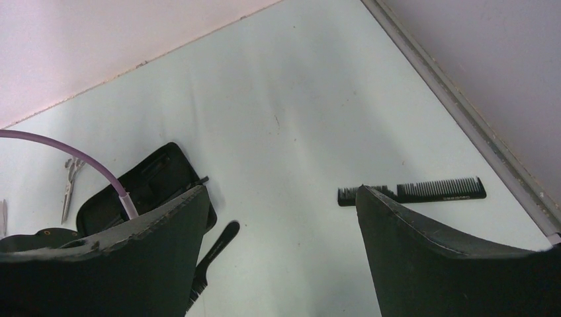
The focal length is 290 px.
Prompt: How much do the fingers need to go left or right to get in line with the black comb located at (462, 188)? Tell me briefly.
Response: Maybe 236mm to the right.

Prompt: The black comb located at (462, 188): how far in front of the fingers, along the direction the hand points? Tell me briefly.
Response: About 124mm along the axis.

